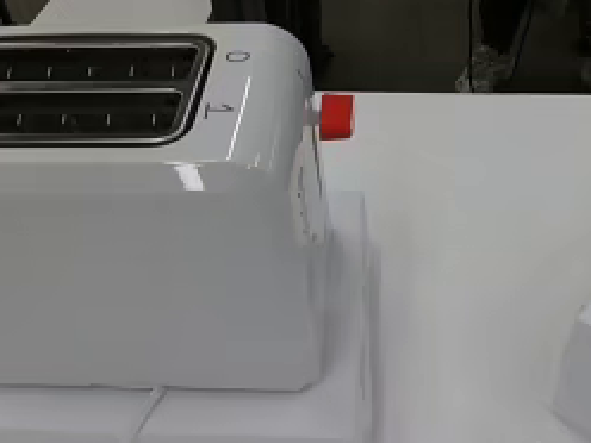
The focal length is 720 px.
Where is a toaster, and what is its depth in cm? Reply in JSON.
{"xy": [127, 220], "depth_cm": 35.7}
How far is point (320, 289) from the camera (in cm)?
46.7
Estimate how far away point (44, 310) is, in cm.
40.6
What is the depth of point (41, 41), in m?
0.424
